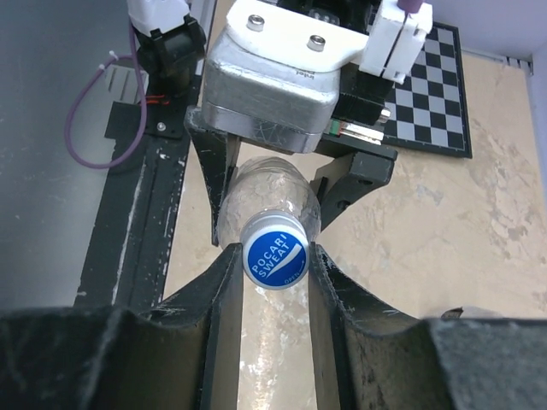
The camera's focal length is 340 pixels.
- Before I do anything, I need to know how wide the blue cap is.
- 1.1 inches
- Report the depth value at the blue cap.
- 5.7 inches
